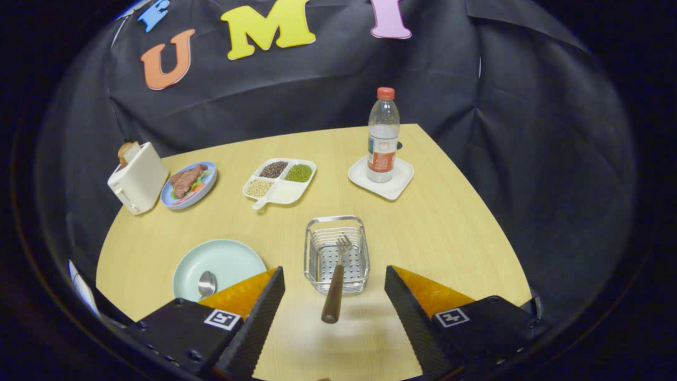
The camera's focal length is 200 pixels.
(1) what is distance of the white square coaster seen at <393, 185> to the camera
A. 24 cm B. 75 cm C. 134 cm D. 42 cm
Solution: D.
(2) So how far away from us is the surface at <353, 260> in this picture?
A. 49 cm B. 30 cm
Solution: B.
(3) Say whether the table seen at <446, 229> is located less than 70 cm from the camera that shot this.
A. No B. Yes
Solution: B.
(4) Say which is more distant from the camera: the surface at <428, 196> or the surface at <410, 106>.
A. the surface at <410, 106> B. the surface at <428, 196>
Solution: A.
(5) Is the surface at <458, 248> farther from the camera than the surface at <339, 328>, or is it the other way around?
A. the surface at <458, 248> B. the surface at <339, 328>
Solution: A.
